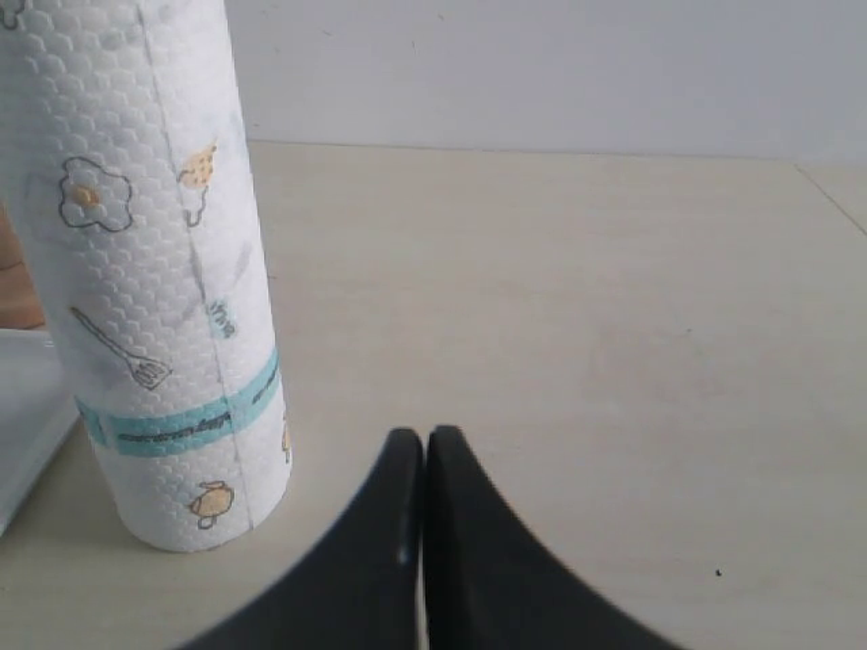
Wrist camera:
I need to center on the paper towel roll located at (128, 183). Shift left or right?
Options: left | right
left
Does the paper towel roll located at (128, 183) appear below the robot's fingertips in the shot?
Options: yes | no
no
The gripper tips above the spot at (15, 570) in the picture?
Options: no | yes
yes
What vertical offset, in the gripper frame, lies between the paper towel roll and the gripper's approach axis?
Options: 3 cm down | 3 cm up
3 cm up
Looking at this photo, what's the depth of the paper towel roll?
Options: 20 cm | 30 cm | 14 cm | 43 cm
20 cm
